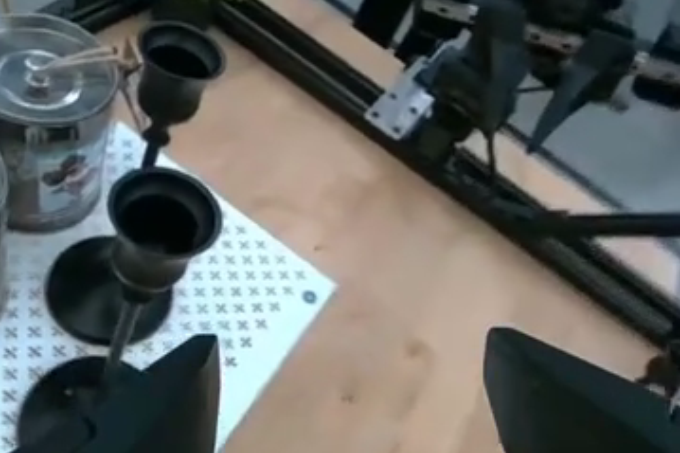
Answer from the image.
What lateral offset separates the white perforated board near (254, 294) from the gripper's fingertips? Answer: 3.3 cm left.
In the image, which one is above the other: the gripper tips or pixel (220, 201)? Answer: Pixel (220, 201).
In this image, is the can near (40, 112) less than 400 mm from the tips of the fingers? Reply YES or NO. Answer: YES.
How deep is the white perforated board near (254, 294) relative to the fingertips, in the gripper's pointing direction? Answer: 24.4 cm.
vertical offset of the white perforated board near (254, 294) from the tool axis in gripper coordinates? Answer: 10.0 cm down.
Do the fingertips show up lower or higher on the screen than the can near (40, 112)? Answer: Lower.
